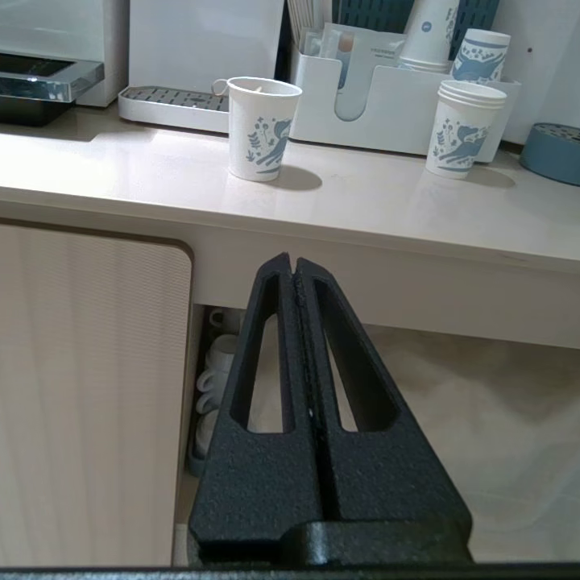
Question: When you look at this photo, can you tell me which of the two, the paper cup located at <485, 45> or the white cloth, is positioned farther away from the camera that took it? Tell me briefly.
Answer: The white cloth.

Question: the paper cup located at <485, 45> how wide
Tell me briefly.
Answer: 5.5cm wide.

